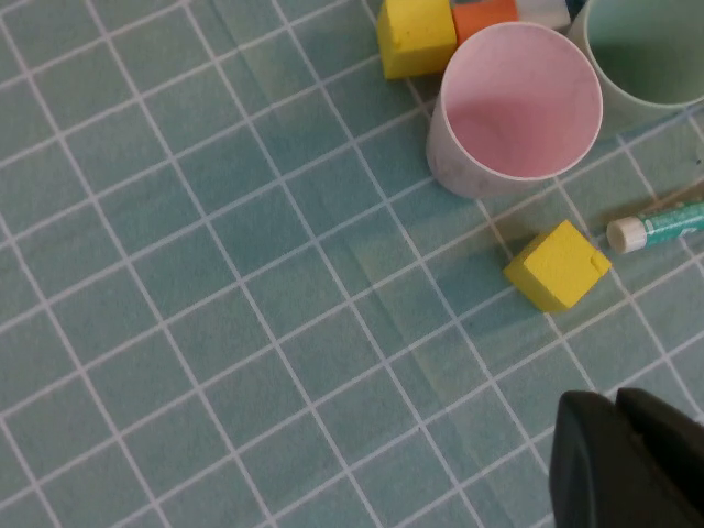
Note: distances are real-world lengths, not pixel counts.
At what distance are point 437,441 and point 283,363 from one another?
9.6cm

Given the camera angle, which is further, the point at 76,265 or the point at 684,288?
the point at 684,288

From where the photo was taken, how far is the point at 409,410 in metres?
0.376

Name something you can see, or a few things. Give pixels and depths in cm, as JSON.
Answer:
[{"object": "green cup", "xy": [649, 56], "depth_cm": 38.6}, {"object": "pink cup", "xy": [517, 105], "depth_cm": 37.3}]

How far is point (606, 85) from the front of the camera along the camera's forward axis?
0.332 meters

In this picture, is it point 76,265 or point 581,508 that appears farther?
point 76,265

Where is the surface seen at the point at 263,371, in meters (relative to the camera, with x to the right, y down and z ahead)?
(-0.051, 0.055, 0.372)

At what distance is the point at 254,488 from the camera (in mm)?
363

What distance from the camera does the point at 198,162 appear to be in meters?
0.386

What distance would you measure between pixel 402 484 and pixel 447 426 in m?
0.040

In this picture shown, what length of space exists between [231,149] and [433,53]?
127 mm

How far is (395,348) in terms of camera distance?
0.380 m

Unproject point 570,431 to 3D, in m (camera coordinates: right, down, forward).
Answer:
(0.034, 0.025, 0.106)

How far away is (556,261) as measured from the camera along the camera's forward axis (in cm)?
35.8

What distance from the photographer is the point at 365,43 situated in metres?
0.406

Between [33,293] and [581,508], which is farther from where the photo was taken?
[33,293]

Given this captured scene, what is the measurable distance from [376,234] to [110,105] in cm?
17.0

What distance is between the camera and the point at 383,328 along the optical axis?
0.381 metres
